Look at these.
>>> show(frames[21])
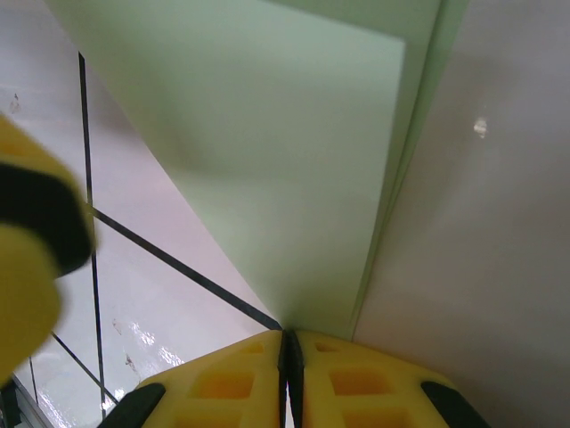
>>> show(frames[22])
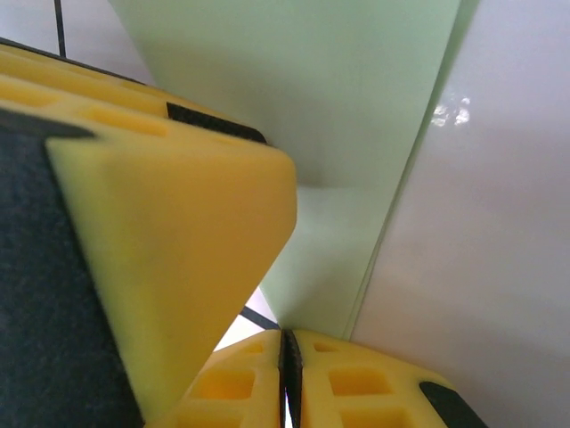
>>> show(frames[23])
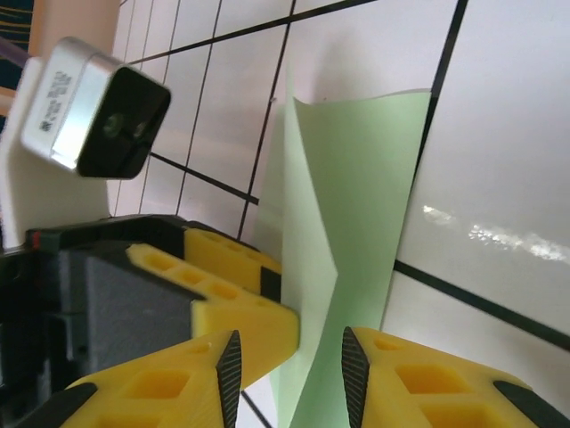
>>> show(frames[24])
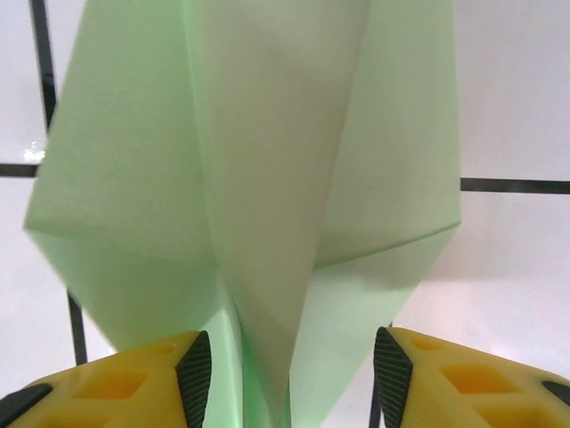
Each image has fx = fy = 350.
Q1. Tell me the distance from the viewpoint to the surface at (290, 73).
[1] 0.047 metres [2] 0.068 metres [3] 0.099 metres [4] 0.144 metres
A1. 3

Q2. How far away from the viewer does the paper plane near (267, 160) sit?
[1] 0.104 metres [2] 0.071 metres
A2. 1

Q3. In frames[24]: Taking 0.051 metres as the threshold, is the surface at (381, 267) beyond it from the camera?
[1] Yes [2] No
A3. 1

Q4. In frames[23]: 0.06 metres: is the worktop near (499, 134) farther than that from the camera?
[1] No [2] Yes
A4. 2

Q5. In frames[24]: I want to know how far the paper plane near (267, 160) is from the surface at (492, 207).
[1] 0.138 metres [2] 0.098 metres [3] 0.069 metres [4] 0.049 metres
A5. 3

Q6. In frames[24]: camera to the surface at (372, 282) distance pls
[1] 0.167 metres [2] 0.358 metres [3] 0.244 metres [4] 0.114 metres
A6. 4

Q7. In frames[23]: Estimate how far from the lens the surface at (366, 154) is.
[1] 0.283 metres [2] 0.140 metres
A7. 2

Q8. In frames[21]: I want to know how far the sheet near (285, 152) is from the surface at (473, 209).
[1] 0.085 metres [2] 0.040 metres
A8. 2

